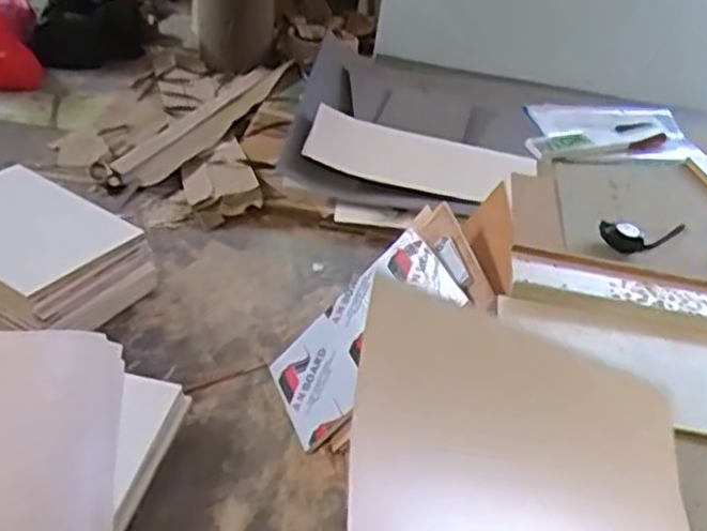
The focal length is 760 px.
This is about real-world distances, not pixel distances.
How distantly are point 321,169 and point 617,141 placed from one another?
1.146 metres

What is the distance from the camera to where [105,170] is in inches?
95.53

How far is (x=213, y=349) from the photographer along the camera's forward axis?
202.5cm

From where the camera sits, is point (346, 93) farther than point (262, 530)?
Yes

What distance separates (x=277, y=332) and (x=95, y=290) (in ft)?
1.564

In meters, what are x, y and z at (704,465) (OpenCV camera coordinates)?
(0.414, 0.235, 0.881)

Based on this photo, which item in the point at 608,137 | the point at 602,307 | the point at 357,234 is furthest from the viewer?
the point at 357,234

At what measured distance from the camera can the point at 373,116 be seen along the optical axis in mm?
2781

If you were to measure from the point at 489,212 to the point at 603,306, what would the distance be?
858 millimetres

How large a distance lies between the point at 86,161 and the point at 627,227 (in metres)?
1.819

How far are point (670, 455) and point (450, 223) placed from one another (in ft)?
3.487

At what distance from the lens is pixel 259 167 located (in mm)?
2423

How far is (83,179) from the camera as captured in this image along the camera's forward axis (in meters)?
2.365

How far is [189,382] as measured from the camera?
6.259 ft

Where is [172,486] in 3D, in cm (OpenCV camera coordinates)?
(-39.6, 48.4, 168.5)

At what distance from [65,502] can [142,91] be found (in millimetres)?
1513

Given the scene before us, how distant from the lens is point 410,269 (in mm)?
1803

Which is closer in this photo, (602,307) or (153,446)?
(602,307)

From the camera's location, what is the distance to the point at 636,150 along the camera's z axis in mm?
1506

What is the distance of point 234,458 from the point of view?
5.798 ft

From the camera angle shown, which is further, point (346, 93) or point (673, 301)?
point (346, 93)

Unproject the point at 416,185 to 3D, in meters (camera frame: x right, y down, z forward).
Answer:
(0.214, -0.270, 2.569)

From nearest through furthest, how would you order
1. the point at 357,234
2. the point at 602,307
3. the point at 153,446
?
the point at 602,307 < the point at 153,446 < the point at 357,234
